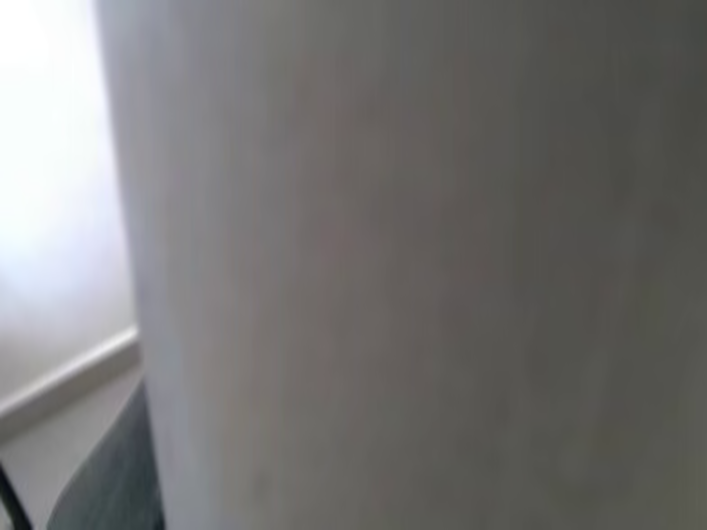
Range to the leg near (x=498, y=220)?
5.0 centimeters
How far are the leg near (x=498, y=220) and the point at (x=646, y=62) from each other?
1.4 centimeters
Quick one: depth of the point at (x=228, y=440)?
6.1 centimeters
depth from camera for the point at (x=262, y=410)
5.9 centimeters
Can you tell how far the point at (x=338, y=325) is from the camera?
5.5 centimeters
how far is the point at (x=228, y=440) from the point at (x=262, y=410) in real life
0.5 centimeters
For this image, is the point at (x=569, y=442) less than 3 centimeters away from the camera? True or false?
false
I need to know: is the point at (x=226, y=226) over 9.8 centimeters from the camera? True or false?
false
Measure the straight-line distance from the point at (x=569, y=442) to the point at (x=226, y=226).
3.1 centimeters
